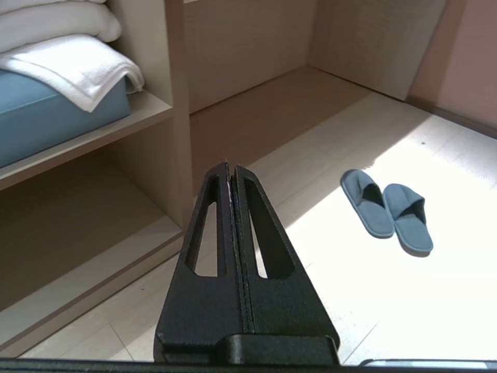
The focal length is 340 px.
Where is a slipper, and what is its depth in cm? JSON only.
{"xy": [361, 189], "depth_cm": 102.5}
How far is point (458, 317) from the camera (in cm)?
76.5
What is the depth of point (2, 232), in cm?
86.4
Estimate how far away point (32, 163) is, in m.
0.513
